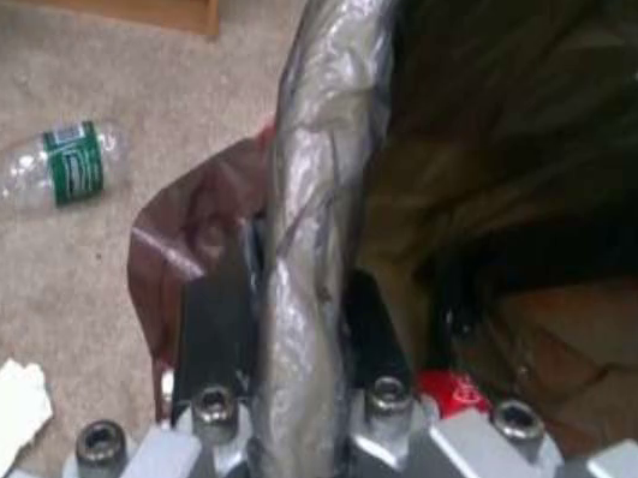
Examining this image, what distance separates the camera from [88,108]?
28.51 inches

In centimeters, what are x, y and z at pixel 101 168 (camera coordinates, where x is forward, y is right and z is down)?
(60.9, -23.1, -5.6)

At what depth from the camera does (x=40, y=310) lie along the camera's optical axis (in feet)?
1.71

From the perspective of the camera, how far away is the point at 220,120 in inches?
30.80

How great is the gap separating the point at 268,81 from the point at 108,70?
0.762ft

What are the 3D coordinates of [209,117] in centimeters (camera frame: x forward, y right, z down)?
(78.0, -14.5, -12.1)

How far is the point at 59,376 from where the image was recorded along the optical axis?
1.597ft

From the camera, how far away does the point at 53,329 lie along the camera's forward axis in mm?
513

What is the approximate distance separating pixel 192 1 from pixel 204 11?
0.070 feet

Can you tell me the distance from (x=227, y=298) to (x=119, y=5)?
0.86 meters

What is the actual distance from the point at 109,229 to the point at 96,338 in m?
0.12

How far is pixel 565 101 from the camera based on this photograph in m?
0.18

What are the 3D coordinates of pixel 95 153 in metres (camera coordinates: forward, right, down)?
(0.603, -0.236, -0.068)

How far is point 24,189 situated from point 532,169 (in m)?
0.54

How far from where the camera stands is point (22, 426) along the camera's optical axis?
0.44 meters

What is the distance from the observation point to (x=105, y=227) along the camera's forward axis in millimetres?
608

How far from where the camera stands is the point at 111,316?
0.54 m
